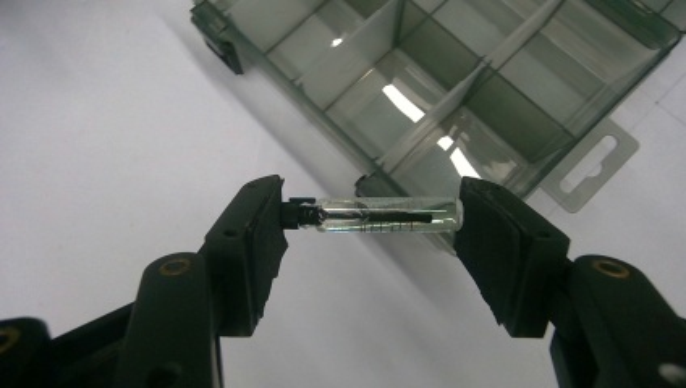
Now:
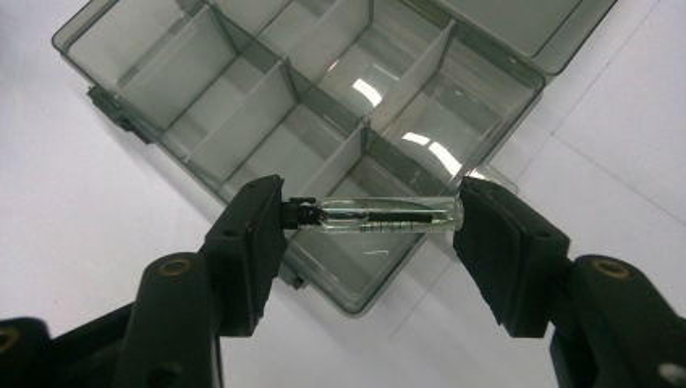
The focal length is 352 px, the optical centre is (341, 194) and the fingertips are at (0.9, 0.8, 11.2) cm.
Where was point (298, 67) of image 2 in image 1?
[408, 6]
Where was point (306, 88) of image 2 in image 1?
[409, 31]
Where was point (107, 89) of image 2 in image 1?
[216, 5]
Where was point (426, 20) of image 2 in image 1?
out of view
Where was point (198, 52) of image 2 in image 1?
out of view
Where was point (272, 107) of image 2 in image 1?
[371, 48]
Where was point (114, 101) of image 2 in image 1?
[221, 18]
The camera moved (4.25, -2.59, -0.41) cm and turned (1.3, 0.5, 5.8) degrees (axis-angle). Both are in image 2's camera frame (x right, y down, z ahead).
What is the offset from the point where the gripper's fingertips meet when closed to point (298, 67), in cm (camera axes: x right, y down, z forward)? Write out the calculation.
In image 1: (408, 6)
Lens distortion: small
Corrected for the turn = (408, 6) rotated by (-1.3, -0.5, -5.8) degrees = (385, 11)
Shift in x = 385 - 298 = 87 px
Pixels from centre = 385 - 341 = 44 px
Depth = (focal length * move right - pixels from centre * move ahead) / shift = (352 * 4.25 - 44 * (-0.41)) / 87 = (1496 - (-18.04)) / 87 = 1514.04 / 87 = 17.4 cm
Right of the camera = (x - centre x) * depth / focal length = (298 - 341) * 17.4 / 352 = -2.1 cm
Down from the camera = (y - centre y) * depth / focal length = (67 - 194) * 17.4 / 352 = -6.3 cm
From the fingertips = (right, down, depth) - fingertips = (-2.1, -6.3, 17.4) - (0.9, 0.8, 11.2) = (-3.0, -7.1, 6.2) cm
Between the fingers? no
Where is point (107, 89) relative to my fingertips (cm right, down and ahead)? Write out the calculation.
In image 1: (216, 5)
Lens distortion: small
Corrected for the turn = (216, 5) rotated by (-1.3, -0.5, -5.8) degrees = (196, 28)
Shift in x = 196 - 107 = 89 px
Pixels from centre = 196 - 341 = -145 px
Depth = (focal length * move right - pixels from centre * move ahead) / shift = (352 * 4.25 - (-145) * (-0.41)) / 89 = (1496 - 59.45) / 89 = 1436.55 / 89 = 16.1 cm
Right of the camera = (x - centre x) * depth / focal length = (107 - 341) * 16.1 / 352 = -10.7 cm
Down from the camera = (y - centre y) * depth / focal length = (89 - 194) * 16.1 / 352 = -4.8 cm
From the fingertips = (right, down, depth) - fingertips = (-10.7, -4.8, 16.1) - (0.9, 0.8, 11.2) = (-11.6, -5.6, 4.9) cm
Between the fingers? no
